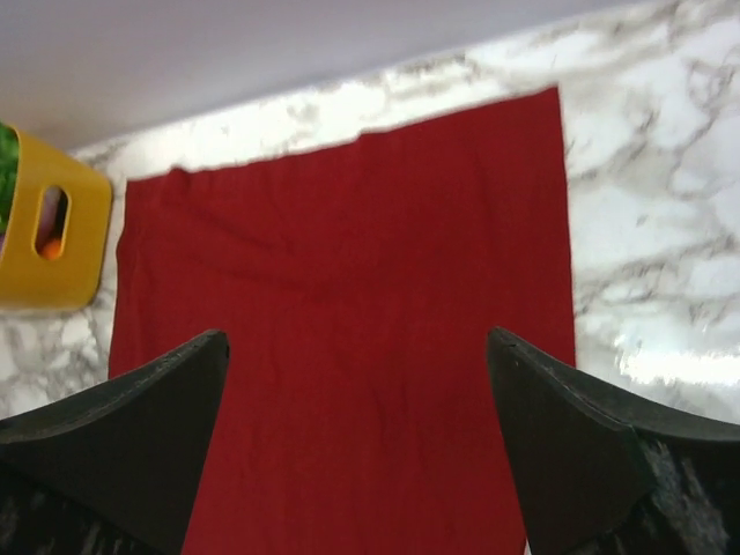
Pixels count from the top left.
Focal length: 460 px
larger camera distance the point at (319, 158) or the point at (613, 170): The point at (319, 158).
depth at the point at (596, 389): 3.6 inches.
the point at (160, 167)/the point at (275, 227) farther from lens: The point at (160, 167).
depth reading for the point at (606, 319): 12.2 inches.
